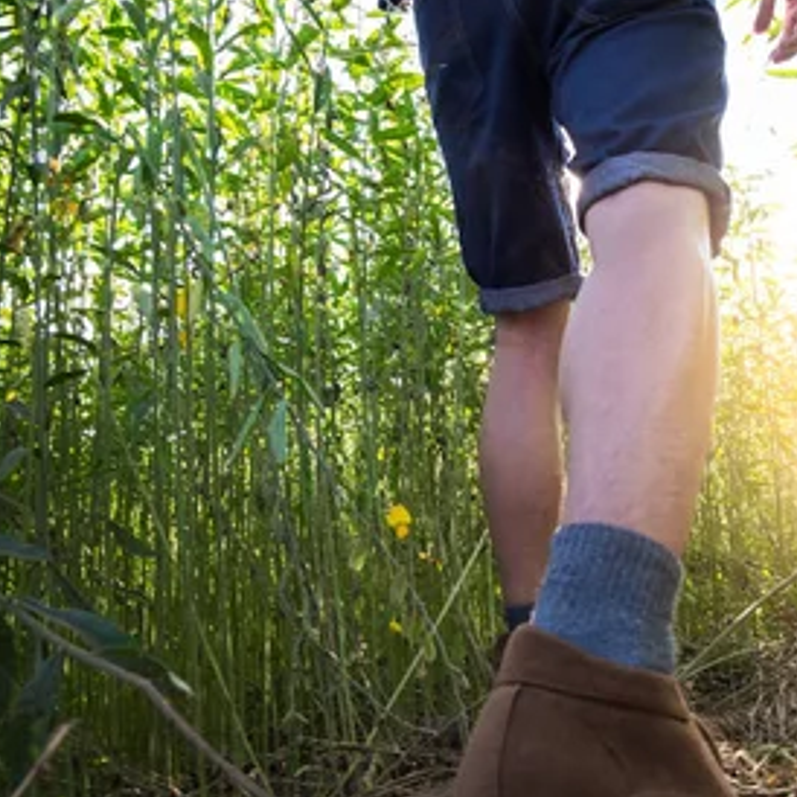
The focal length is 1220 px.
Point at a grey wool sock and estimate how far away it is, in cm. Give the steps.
Pixel: (612, 594)
Endpoints: (554, 539), (673, 655)
Size in pixels = √((673 - 554)² + (655 - 539)²) = 166 px
True size ≈ 12.2 cm
Depth = focal length × true size / size in pixels = 1220 × 12.2 / 166 = 89.7 cm
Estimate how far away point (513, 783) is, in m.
0.831
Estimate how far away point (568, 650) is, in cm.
87.2
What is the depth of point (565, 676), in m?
0.864
